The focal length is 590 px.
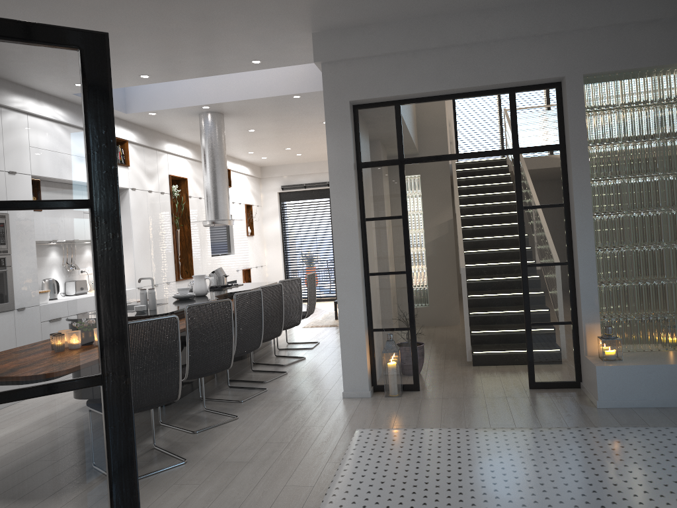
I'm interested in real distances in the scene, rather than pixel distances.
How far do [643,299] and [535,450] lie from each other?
2.01 m

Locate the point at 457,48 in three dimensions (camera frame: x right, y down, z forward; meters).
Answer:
(1.05, -1.67, 5.15)

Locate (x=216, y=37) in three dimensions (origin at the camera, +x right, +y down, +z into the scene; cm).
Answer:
(-110, -182, 529)

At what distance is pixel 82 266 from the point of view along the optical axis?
1.65 meters

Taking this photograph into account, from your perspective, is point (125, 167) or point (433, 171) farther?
point (433, 171)

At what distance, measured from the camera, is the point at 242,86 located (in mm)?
7621

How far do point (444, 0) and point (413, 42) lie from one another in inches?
18.4

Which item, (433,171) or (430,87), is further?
(433,171)

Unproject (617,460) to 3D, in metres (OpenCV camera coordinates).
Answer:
(1.67, 1.32, 3.50)

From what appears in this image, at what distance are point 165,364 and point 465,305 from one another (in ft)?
11.5

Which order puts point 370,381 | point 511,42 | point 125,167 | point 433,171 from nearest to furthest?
point 511,42 < point 370,381 < point 125,167 < point 433,171

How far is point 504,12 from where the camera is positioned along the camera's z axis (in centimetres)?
502

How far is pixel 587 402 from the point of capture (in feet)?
15.5

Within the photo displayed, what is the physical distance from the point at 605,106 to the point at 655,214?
1.01 metres

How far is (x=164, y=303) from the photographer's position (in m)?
6.31

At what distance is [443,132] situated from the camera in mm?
5368

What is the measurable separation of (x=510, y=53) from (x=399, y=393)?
10.3ft

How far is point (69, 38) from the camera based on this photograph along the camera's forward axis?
1640 mm

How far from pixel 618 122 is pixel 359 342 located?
2.95m

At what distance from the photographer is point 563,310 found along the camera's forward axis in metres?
5.18

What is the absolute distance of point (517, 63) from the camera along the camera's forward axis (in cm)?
505

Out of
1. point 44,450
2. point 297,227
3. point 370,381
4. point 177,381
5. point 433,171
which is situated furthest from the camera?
point 297,227

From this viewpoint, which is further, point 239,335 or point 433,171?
point 433,171
